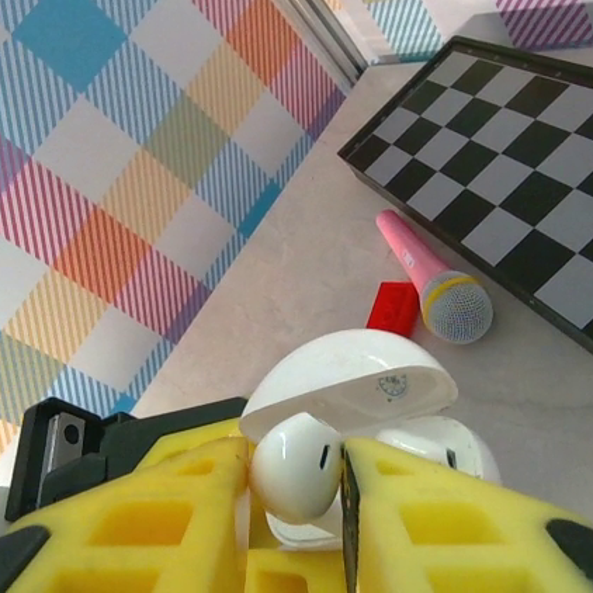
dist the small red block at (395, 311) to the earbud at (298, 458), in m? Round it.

Around 0.39 meters

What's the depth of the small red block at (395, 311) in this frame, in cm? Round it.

Around 46 centimeters

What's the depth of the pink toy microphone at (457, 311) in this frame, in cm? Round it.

Around 40 centimeters

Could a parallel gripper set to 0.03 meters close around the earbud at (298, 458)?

Yes

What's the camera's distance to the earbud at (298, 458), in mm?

Around 85 millimeters

